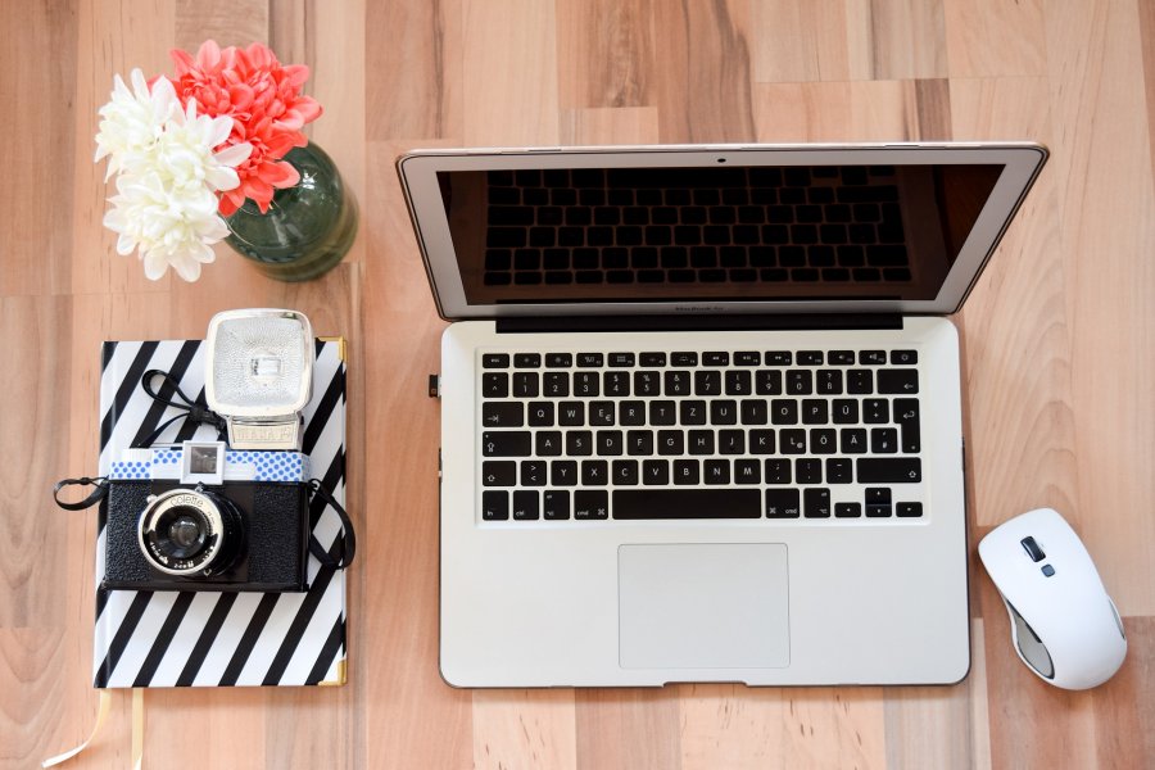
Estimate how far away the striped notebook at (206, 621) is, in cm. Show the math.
Opposite edges: (193, 339), (193, 687)
Real size ≈ 32.5 cm
Apparent size = 687 - 339 = 348 px
Focal length ≈ 870 px
Distance = focal length · real size / apparent size = 870 · 32.5 / 348 = 81.2 cm
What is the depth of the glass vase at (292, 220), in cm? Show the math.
Opposite edges: (331, 157), (240, 255)
Real size ≈ 12.1 cm
Apparent size = √((331 - 240)² + (255 - 157)²) = 134 px
Distance = focal length · real size / apparent size = 870 · 12.1 / 134 = 78.6 cm
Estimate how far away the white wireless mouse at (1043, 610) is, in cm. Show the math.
Opposite edges: (1018, 514), (1092, 688)
Real size ≈ 16.5 cm
Apparent size = √((1092 - 1018)² + (688 - 514)²) = 189 px
Distance = focal length · real size / apparent size = 870 · 16.5 / 189 = 76.0 cm
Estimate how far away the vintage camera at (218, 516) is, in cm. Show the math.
Opposite edges: (103, 516), (310, 516)
Real size ≈ 18.3 cm
Apparent size = 310 - 103 = 207 px
Distance = focal length · real size / apparent size = 870 · 18.3 / 207 = 76.9 cm
